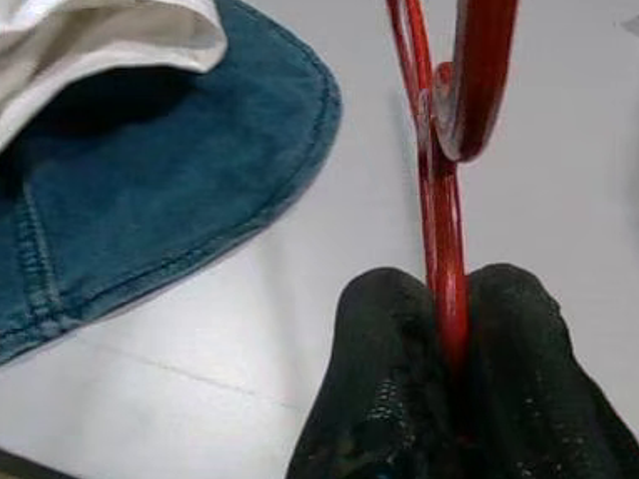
> how far away is the surface at (169, 42) from the camera in this shot
Tell me briefly.
Looks like 12 in.
> How far does the camera sit from the surface at (147, 351)? Tell me briefly.
Close to 9 in.
> Compare the depth of the surface at (252, 99) and the surface at (354, 217). Which is farther? Answer in a sentence.
I think the surface at (252, 99).
> Tell me the distance from the camera to the surface at (157, 134). Tell me briefly.
12 in from the camera.
> please estimate depth for the surface at (244, 147)
Answer in a sentence.
It's roughly 12 in from the lens.
> Give me the direct distance from the surface at (354, 217) to the surface at (169, 42). Tell me briefly.
Close to 5 in.
> The surface at (609, 414) is less than 1 in from camera, true?
no
> how far is the surface at (147, 351) from the surface at (609, 414) in real life
Tell me briefly.
Estimated: 7 in.
